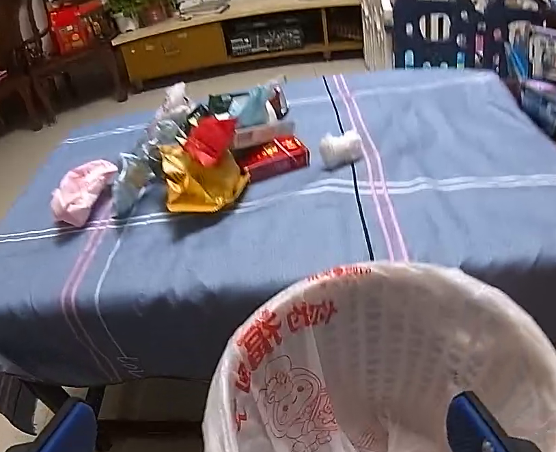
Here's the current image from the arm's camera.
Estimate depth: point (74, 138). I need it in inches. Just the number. 31.6
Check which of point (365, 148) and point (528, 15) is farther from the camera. point (528, 15)
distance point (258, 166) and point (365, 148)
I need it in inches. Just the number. 6.0
